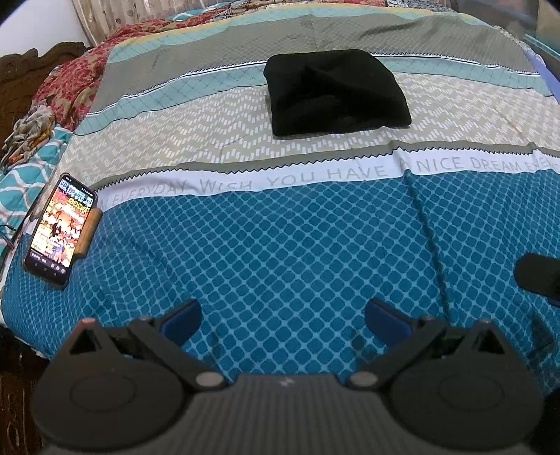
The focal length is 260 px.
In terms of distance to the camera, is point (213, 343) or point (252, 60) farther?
point (252, 60)

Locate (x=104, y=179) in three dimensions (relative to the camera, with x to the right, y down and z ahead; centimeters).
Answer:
(-29.3, -9.8, 32.9)

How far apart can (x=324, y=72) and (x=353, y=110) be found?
0.211 ft

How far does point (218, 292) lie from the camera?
8.62 inches

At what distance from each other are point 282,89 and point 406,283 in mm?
283

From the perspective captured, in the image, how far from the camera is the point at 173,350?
7.0 cm

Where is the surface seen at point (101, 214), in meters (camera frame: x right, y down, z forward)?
(-0.278, -0.039, 0.311)

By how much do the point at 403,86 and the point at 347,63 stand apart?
13.2 cm

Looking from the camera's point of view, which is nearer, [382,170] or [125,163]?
[382,170]

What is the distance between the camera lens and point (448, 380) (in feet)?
0.17

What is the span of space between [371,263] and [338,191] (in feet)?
0.30

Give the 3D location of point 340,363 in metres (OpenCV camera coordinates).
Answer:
(0.037, 0.088, 0.171)

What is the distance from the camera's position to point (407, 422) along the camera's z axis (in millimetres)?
41

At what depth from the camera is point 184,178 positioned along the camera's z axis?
29.8 cm

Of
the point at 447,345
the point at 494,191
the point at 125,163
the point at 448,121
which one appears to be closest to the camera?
the point at 447,345

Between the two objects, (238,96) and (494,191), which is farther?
(238,96)

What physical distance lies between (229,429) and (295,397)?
0.70 inches

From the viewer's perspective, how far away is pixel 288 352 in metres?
0.18

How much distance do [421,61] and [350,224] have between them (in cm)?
50.3

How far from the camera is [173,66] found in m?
0.52

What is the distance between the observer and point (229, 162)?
0.32m

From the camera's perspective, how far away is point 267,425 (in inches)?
1.71

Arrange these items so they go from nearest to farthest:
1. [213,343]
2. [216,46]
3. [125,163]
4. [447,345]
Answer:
[447,345] → [213,343] → [125,163] → [216,46]
